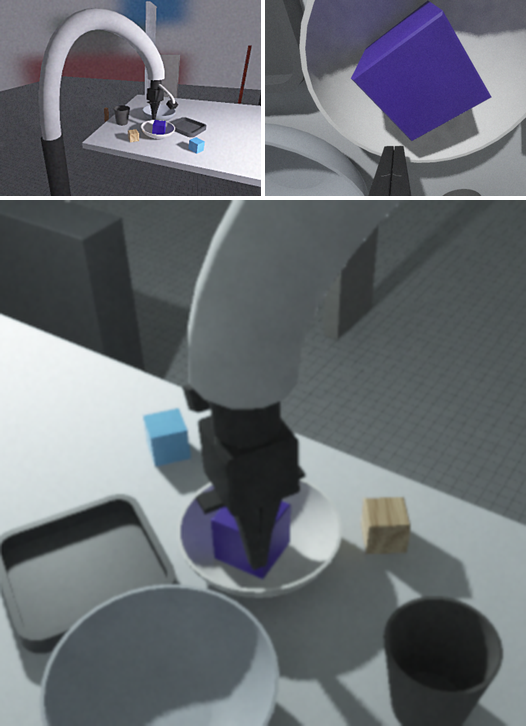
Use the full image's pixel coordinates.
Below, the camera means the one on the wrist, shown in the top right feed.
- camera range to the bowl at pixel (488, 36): 0.14 m
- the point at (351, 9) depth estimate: 0.12 m
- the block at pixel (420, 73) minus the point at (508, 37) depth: -0.03 m
